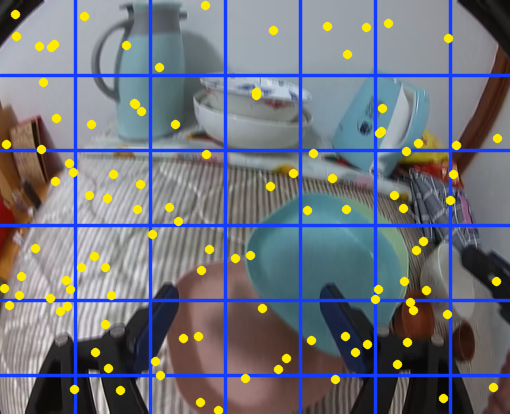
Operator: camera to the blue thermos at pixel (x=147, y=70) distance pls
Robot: It's roughly 24.2 cm from the lens.
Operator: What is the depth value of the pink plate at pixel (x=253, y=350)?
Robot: Maybe 15.5 cm.
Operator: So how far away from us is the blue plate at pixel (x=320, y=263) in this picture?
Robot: About 18.9 cm.
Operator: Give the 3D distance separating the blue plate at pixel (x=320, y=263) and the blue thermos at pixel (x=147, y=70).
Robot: Around 33.9 cm.
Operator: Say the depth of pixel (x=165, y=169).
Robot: I'd say 28.7 cm.
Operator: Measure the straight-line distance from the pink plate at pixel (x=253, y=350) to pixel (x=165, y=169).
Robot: Around 25.6 cm.
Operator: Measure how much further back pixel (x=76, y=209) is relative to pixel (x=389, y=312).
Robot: Something like 6.9 cm.
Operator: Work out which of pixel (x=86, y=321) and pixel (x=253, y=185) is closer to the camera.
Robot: Pixel (x=86, y=321) is nearer the lens.
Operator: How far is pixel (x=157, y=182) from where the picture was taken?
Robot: Somewhere near 26.8 cm.
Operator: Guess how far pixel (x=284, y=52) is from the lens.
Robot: The depth is 34.6 cm.
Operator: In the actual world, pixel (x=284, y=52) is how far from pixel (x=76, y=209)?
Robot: 44.4 cm or so.
